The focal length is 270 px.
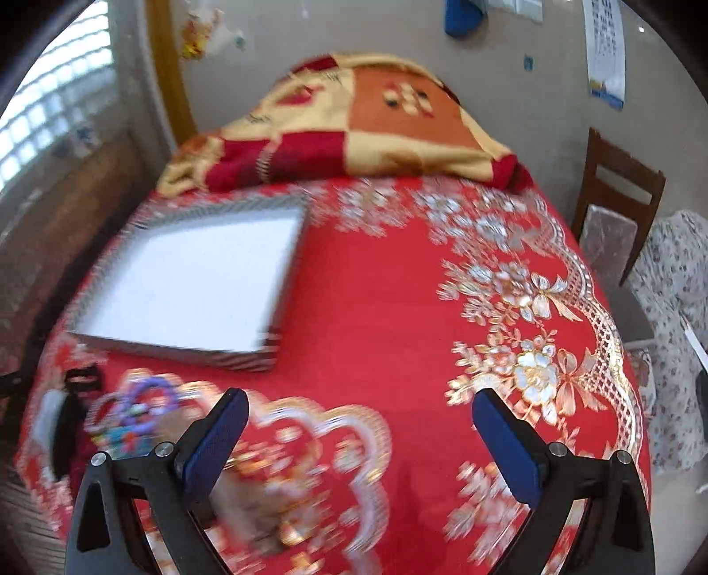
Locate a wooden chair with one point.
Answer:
(615, 199)

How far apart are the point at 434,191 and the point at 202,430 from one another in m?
0.416

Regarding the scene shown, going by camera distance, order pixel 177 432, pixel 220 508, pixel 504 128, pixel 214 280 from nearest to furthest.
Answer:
pixel 220 508, pixel 177 432, pixel 214 280, pixel 504 128

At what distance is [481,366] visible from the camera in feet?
0.687

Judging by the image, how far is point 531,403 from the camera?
0.606ft

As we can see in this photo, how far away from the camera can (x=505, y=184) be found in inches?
14.54

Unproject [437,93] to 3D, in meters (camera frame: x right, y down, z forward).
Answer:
(0.191, -0.518, 0.465)

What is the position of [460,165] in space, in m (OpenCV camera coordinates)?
(0.177, -0.252, 0.390)

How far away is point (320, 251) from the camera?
0.304 m

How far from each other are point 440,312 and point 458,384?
73 mm

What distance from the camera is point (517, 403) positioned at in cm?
18.7

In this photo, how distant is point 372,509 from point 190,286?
0.296 meters

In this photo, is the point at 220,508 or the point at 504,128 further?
the point at 504,128

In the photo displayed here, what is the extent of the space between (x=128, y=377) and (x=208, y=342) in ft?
0.375

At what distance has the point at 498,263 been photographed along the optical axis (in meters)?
0.282

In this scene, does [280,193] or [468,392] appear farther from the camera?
[280,193]

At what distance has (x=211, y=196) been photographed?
42.4 centimetres

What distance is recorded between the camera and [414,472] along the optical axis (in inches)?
6.48
